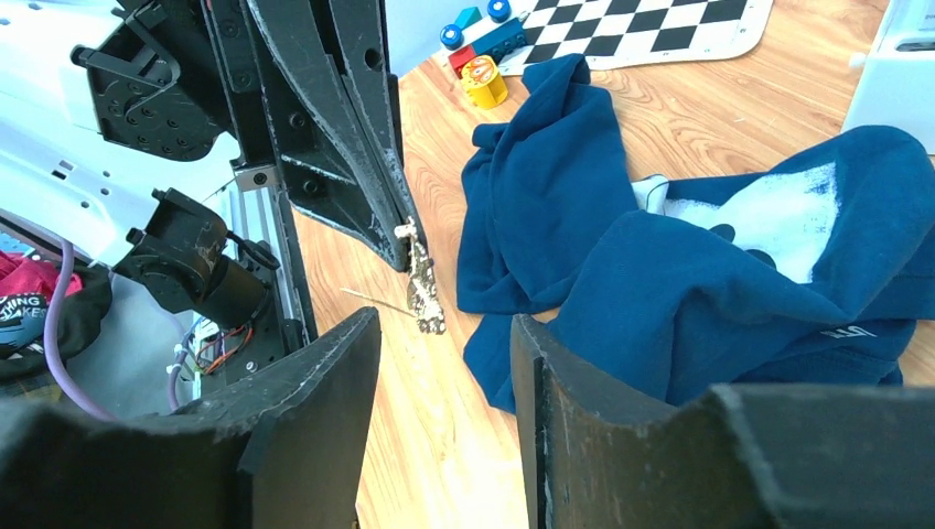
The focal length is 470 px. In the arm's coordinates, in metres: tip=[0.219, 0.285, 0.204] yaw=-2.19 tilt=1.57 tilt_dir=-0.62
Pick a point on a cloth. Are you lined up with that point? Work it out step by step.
Cloth: pixel (748, 278)
Spot straight below the gripper: (445, 321)
Error right in the picture ≈ 0.100 m
Error up in the picture ≈ 0.037 m
Picture right, in the arm's axes = (cos(yaw), sin(yaw)) = (cos(-2.19), sin(-2.19)) = (-0.580, -0.814)
Picture up, in the arm's axes = (-sin(yaw), cos(yaw)) = (0.814, -0.580)
Move = error right × picture right + error up × picture up = 0.100 × (-0.580, -0.814) + 0.037 × (0.814, -0.580) = (-0.028, -0.103) m
Target = tip + move = (0.219, 0.285) + (-0.028, -0.103) = (0.191, 0.182) m
Distance to move = √((-0.028)² + (-0.103)²) = 0.107 m
Lined up (within 0.02 m)? 0.107 ≥ 0.02, so no
